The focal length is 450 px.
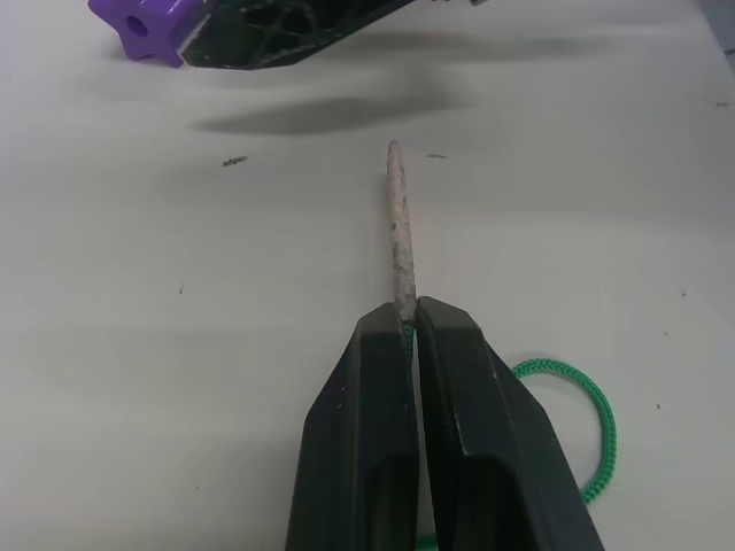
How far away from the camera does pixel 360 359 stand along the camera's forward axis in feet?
0.232

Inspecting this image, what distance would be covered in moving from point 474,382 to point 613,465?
0.056 meters

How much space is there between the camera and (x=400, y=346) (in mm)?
73

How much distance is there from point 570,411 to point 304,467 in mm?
72

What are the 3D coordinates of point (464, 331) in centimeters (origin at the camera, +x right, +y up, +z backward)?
(1.6, -1.0, -7.7)

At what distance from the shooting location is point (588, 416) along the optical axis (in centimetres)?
10.5

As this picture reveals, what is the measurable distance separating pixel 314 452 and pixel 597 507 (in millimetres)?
70

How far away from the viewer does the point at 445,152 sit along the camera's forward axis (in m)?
0.150

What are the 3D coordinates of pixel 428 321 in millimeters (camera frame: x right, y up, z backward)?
(11, -9, -82)

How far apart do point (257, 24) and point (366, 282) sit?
0.229 feet

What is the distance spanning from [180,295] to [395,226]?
6.4 centimetres

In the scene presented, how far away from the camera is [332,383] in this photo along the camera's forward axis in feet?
0.238

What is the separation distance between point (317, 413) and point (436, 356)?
21mm

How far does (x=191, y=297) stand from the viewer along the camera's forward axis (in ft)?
0.412

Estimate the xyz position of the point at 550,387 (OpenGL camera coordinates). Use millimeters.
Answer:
(44, -27, -108)

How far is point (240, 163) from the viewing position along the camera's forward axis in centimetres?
15.1

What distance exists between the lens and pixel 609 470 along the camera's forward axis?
9.8 centimetres

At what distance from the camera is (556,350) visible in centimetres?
11.3
